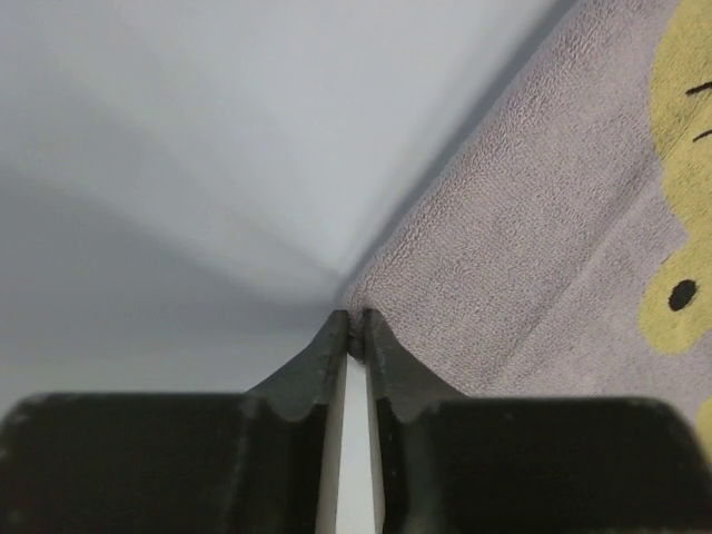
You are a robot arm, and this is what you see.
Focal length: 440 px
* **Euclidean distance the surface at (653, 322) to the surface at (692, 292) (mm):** 21
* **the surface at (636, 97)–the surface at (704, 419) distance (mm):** 162
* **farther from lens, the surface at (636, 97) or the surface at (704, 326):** surface at (704, 326)
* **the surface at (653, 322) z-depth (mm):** 178
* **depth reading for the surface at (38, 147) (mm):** 122
